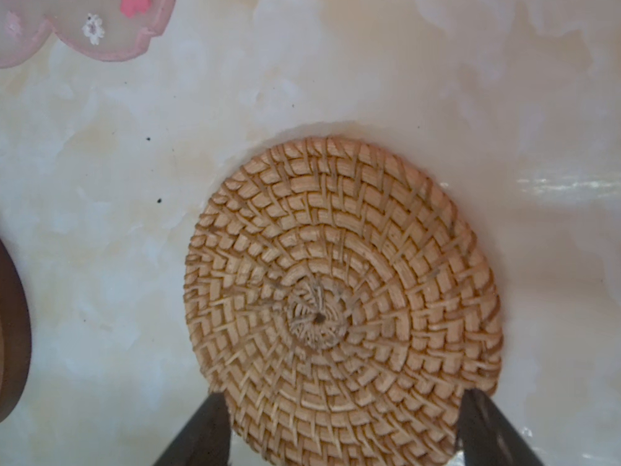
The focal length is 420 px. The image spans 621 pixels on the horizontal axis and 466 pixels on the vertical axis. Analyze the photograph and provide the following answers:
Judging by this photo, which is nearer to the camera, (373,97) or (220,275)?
(373,97)

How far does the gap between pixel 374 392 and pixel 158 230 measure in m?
0.10

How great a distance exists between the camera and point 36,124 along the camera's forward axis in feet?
0.58

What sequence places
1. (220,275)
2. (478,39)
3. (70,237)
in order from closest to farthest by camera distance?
(478,39) < (220,275) < (70,237)

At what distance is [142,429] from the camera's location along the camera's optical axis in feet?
0.61

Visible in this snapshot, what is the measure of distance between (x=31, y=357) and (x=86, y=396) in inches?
1.30

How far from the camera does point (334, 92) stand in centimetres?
12.8

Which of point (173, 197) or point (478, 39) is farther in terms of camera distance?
point (173, 197)

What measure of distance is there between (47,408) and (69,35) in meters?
0.15

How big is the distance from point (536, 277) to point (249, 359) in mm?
97

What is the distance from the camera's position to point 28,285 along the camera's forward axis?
196 mm

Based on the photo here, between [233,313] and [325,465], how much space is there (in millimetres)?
56

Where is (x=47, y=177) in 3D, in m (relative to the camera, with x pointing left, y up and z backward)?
(0.108, 0.023, -0.181)

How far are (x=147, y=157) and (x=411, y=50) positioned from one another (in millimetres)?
103

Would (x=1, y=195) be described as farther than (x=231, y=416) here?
Yes

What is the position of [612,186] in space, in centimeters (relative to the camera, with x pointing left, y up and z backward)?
(-8.1, 1.2, -10.4)

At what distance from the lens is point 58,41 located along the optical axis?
166mm

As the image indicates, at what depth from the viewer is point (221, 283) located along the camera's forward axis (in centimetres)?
15.2

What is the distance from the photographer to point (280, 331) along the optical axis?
0.15 meters

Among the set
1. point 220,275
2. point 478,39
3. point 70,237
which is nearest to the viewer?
point 478,39

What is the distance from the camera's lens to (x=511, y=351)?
0.12 meters

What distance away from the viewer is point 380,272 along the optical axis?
0.13 meters

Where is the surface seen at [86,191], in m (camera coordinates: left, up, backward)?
(0.089, 0.017, -0.174)
